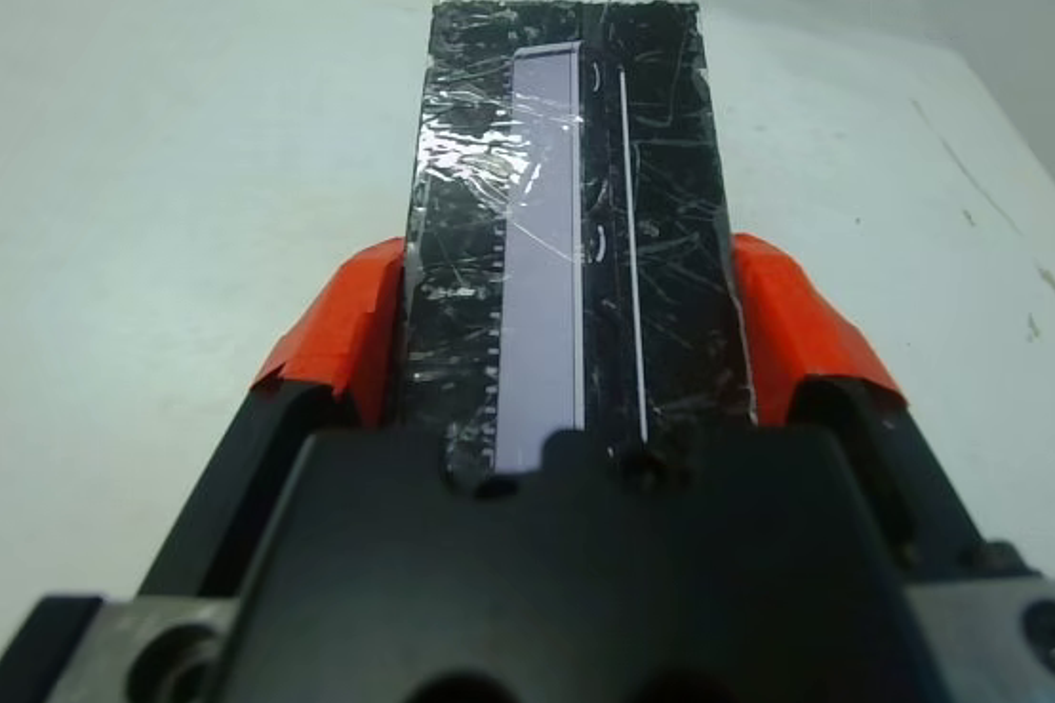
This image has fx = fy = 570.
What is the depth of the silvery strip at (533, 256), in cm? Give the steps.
Actual size ≈ 1.5 cm
Edge pixels: (505, 255), (581, 258)
Size in pixels = √((581 − 505)² + (258 − 255)²) = 76 px
Depth = focal length × actual size / size in pixels = 570 × 1.5 / 76 = 11.2 cm
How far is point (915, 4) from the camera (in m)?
0.34
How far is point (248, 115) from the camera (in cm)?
17.9
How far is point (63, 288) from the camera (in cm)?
13.3
